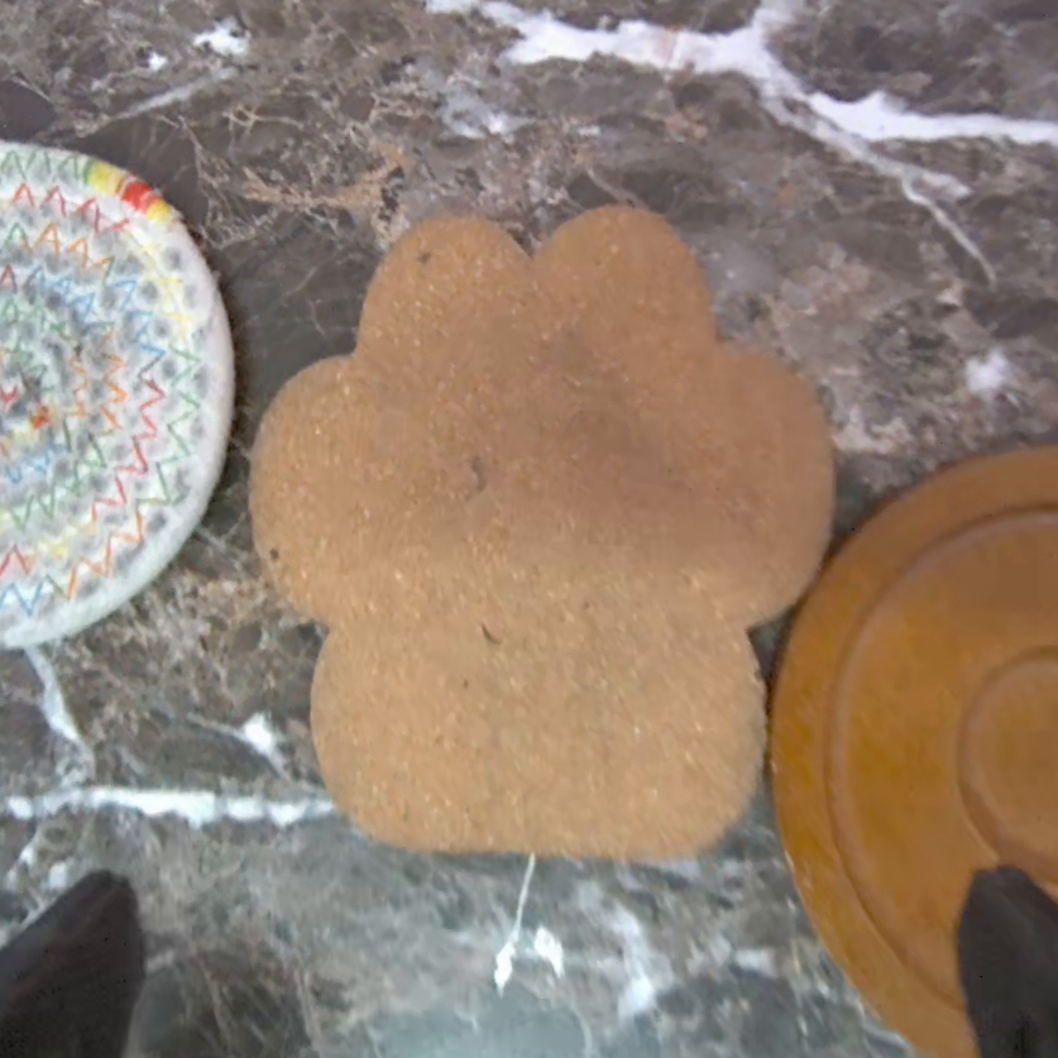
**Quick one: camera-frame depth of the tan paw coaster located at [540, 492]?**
0.171 meters

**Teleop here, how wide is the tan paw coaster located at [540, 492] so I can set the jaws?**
0.115 meters

